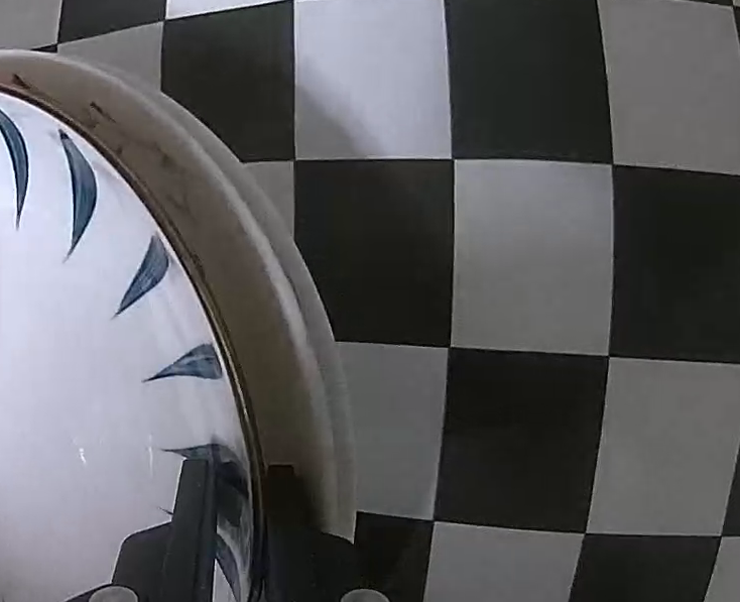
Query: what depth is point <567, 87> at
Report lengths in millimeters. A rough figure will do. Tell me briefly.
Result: The depth at point <567, 87> is 141 mm.
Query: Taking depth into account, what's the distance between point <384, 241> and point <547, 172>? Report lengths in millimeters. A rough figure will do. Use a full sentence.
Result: The vector from point <384, 241> to point <547, 172> has a length of 43 mm.
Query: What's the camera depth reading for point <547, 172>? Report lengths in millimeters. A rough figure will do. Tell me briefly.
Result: Point <547, 172> lies at roughly 143 mm from the camera.
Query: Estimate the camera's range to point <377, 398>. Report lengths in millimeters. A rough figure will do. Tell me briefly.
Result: The camera sees point <377, 398> at a depth of 153 mm.
